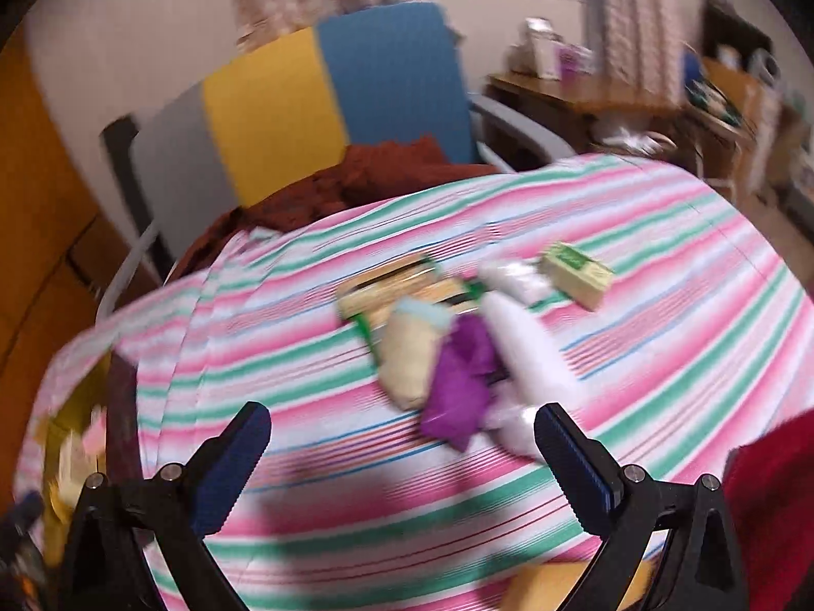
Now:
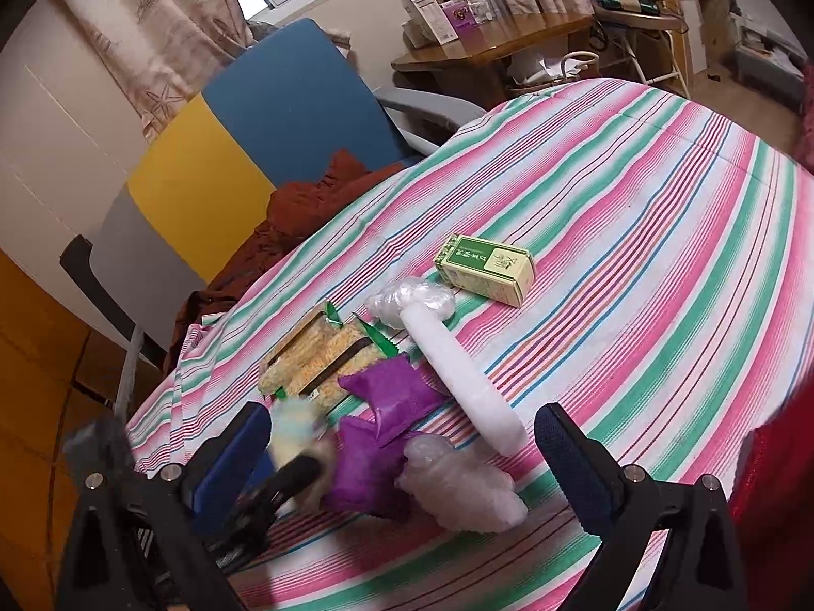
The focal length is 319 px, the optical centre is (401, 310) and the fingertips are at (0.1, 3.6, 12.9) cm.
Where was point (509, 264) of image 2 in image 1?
[600, 276]
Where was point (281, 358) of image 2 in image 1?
[373, 286]
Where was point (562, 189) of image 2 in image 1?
[635, 240]
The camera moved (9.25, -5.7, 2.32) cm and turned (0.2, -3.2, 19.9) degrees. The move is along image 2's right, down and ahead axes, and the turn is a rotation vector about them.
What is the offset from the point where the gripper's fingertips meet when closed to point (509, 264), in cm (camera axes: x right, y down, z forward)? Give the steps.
Same point in image 1: (600, 276)
Lens distortion: too large to triangulate
Depth by eye ≈ 20.4 cm
Right of the camera ≈ 7.2 cm
Down from the camera ≈ -3.1 cm
Offset = (right, down, depth) - fingertips = (7.2, -3.1, 20.4) - (0.1, 3.6, 12.9) = (7.1, -6.7, 7.5) cm
Between the fingers? no
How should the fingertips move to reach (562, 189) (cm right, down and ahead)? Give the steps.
Same point in image 1: (635, 240)
Lens distortion: too large to triangulate
Depth by eye ≈ 24.9 cm
Right of the camera ≈ 14.7 cm
Down from the camera ≈ -11.0 cm
Offset = (right, down, depth) - fingertips = (14.7, -11.0, 24.9) - (0.1, 3.6, 12.9) = (14.6, -14.6, 12.0) cm
Between the fingers? no
